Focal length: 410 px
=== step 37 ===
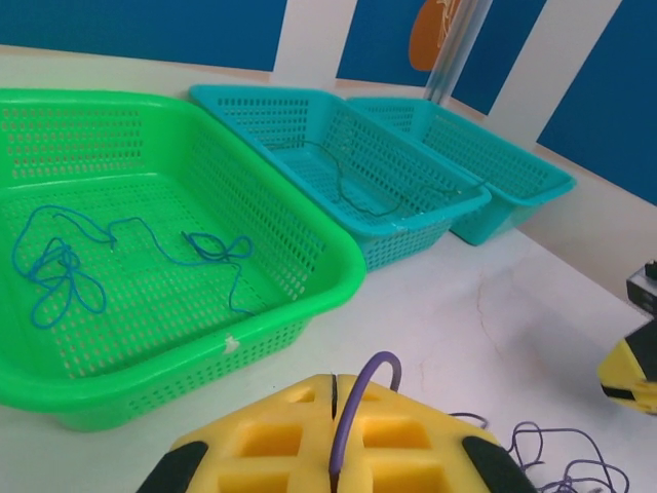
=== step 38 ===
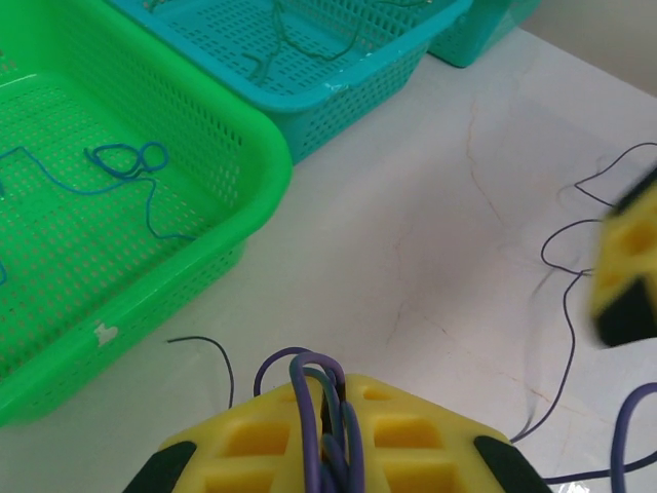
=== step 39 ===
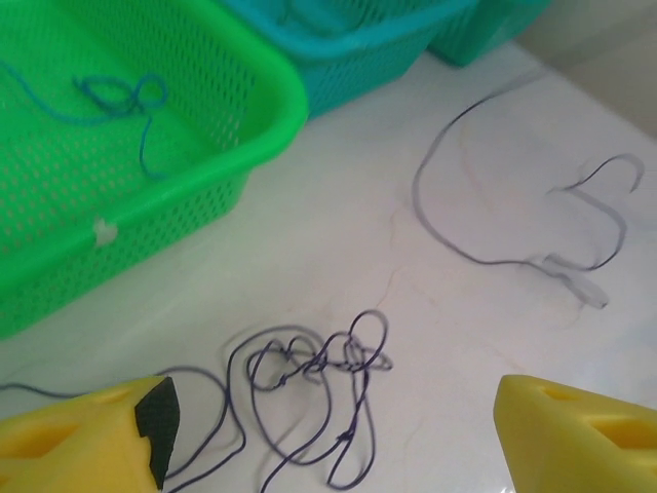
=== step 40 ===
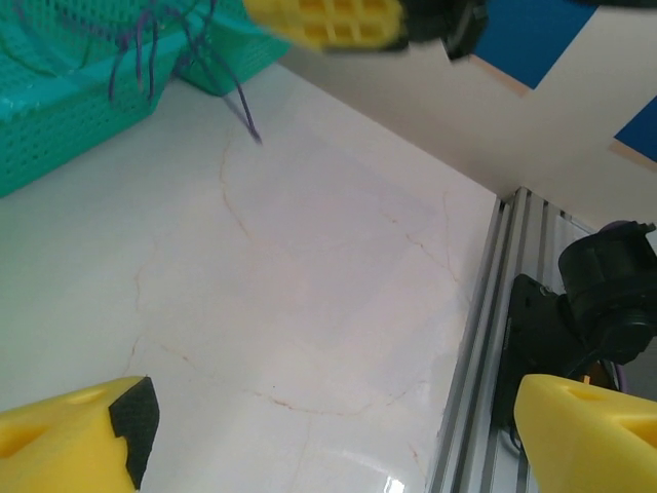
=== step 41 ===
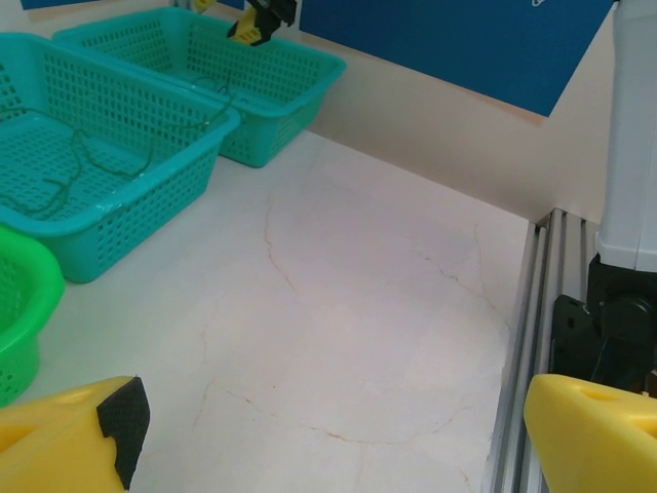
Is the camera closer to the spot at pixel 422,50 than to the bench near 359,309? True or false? False
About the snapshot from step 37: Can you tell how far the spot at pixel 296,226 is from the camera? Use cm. ~37.9cm
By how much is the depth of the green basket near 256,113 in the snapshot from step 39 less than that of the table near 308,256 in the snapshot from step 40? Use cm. 11.8cm
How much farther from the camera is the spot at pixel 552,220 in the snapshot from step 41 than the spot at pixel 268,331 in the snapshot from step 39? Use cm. 36.3cm
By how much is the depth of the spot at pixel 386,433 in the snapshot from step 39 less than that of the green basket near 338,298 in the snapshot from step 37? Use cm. 5.1cm
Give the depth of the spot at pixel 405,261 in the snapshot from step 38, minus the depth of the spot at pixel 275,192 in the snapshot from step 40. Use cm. -9.6cm
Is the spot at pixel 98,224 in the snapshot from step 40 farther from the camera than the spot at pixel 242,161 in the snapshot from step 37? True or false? False
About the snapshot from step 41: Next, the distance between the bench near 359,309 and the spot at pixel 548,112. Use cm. ~40.8cm
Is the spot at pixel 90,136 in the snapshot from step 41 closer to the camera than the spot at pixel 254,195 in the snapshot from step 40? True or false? False
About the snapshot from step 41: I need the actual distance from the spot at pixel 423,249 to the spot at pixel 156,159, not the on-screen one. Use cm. ~36.3cm
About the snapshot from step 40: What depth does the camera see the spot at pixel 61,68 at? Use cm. ~42.0cm
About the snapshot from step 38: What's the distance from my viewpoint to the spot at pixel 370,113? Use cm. ~42.1cm
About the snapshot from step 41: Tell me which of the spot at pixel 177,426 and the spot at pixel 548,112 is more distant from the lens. The spot at pixel 548,112
